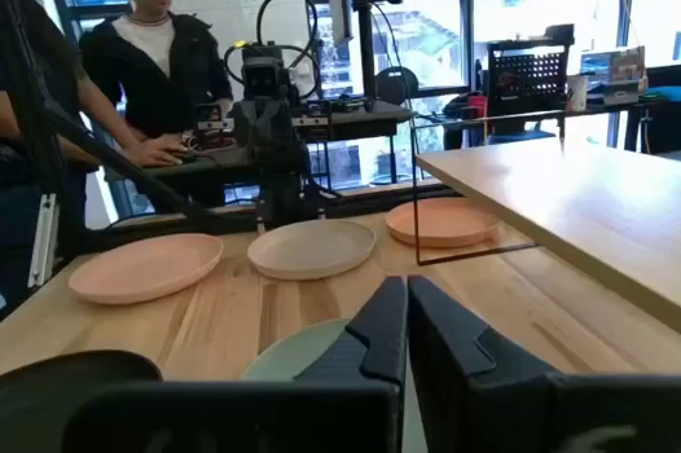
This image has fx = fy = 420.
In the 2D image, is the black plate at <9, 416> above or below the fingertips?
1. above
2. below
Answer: 2
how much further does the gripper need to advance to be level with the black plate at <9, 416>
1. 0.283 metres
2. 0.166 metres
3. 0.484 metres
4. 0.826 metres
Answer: 2
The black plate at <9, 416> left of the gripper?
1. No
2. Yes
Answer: 2
